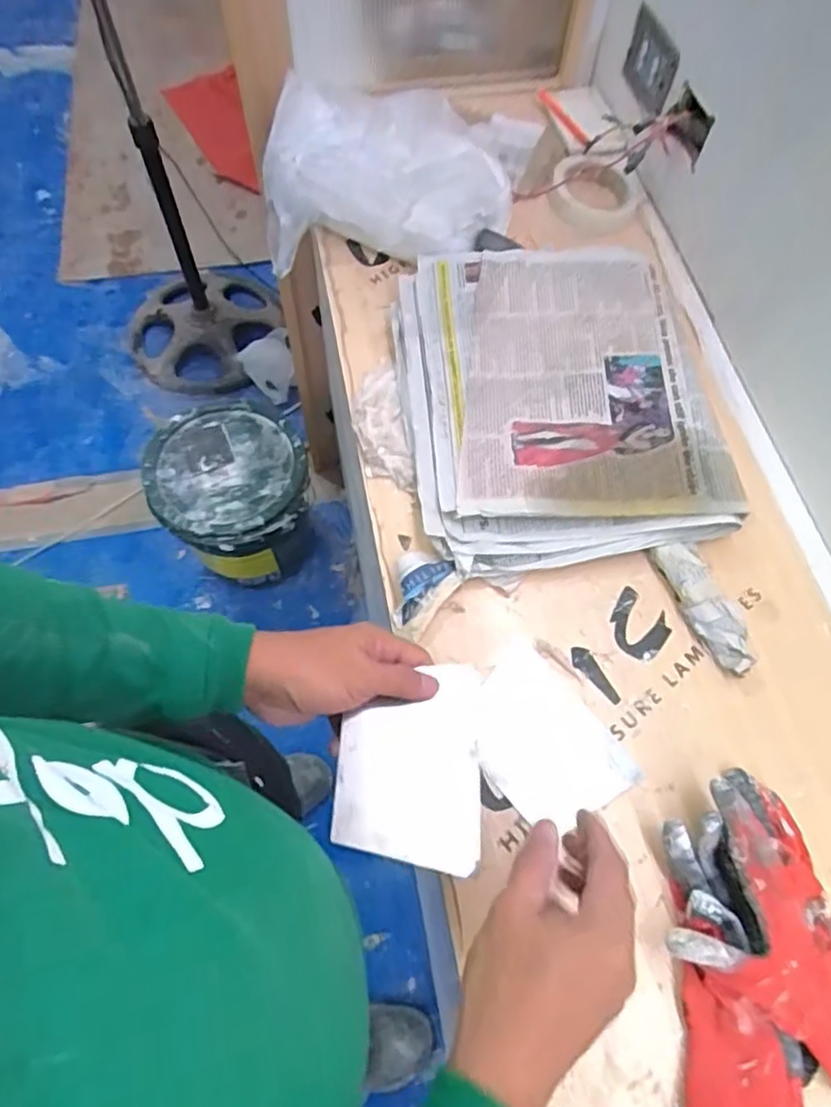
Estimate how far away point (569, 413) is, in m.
0.62
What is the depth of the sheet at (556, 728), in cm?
52.3
